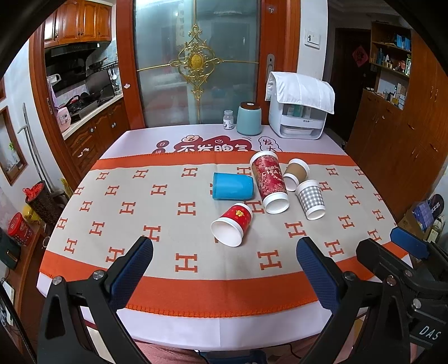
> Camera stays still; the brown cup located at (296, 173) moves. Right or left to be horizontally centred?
left
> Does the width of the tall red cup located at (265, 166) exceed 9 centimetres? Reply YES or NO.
NO
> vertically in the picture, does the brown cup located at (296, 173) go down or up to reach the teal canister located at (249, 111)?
up
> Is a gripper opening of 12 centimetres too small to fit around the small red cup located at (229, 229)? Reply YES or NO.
NO
